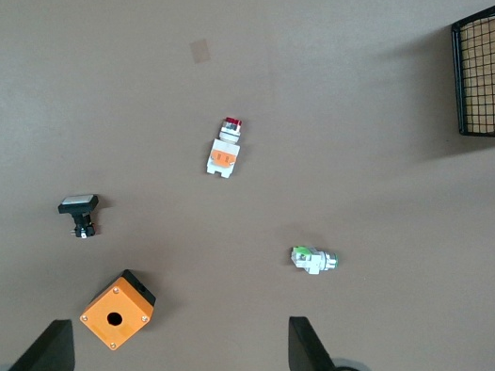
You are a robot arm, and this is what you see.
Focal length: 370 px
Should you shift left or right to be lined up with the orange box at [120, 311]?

Left

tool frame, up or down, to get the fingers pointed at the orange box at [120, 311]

Down

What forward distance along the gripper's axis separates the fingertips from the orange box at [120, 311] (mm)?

338 millimetres

